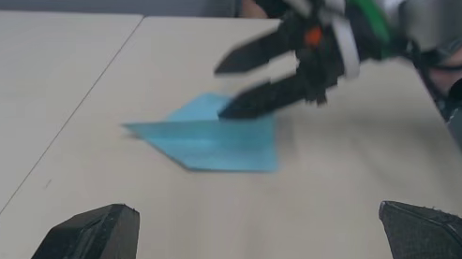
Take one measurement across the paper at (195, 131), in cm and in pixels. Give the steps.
Actual size ≈ 14.5 cm
Endpoints: (129, 129), (273, 134)
Apparent size = √((273 - 129)² + (134 - 129)²) = 144 px
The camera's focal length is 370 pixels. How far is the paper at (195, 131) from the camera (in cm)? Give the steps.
Depth = focal length · actual size / apparent size = 370 · 14.5 / 144 = 37.3 cm
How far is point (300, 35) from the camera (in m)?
0.281
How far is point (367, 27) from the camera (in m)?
0.266
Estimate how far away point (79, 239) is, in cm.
7.0
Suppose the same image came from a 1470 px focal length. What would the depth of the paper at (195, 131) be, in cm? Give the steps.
Depth = focal length · actual size / apparent size = 1470 · 14.5 / 144 = 148.0 cm
